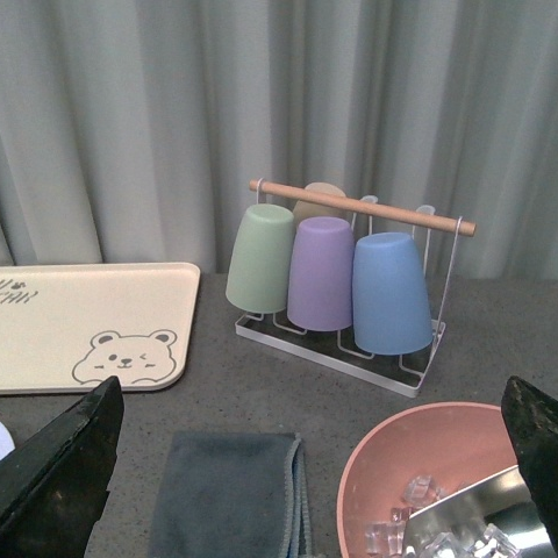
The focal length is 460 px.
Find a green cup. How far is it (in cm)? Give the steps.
Pixel: (263, 244)
Edge pixels: (254, 311), (266, 204)
Size in the image = √((266 - 254)² + (311 - 204)²) = 108 px
Actual size ≈ 12.0 cm
Depth = focal length × actual size / size in the image = 460 × 12.0 / 108 = 51.1 cm
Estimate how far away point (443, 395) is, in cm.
48.7
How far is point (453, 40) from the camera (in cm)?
55.7
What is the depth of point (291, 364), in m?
0.533
